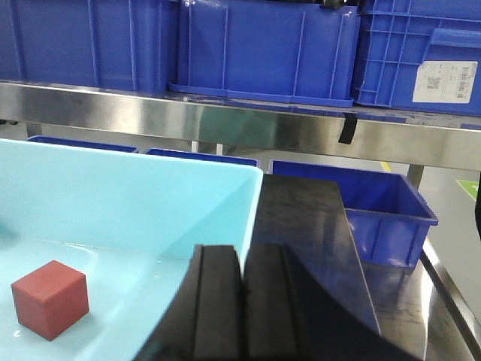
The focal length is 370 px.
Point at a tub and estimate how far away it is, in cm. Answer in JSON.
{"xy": [151, 204], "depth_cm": 33.8}
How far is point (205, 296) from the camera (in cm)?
8.7
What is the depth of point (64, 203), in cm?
34.7
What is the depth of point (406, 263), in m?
1.062
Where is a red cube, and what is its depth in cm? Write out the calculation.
Pixel: (49, 298)
Opposite edges: (35, 270), (68, 326)
Apparent size = √((68 − 35)² + (326 − 270)²) = 65 px
Real size ≈ 4.7 cm
Distance = focal length × real size ÷ apparent size = 370 × 4.7 ÷ 65 = 26.8 cm
